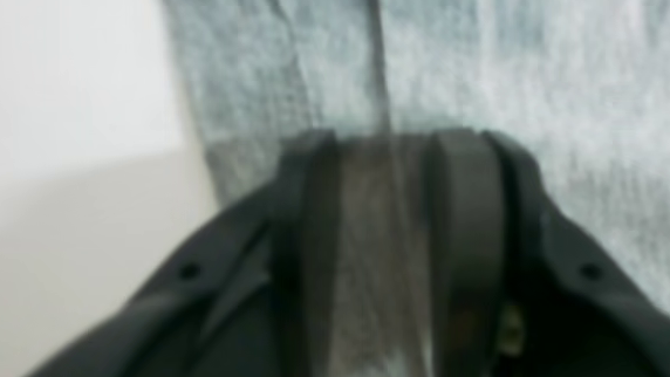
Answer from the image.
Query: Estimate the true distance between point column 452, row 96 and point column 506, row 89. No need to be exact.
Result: Roughly 1 centimetre
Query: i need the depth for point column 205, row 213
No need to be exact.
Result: Roughly 12 centimetres
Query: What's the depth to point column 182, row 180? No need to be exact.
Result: Roughly 12 centimetres
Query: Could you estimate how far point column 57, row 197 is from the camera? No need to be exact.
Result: Roughly 12 centimetres
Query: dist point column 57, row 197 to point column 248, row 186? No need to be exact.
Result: Roughly 4 centimetres
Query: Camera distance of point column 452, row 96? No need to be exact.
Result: Roughly 11 centimetres
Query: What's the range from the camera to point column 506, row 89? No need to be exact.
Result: Roughly 11 centimetres
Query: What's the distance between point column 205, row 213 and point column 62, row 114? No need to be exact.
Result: Roughly 3 centimetres
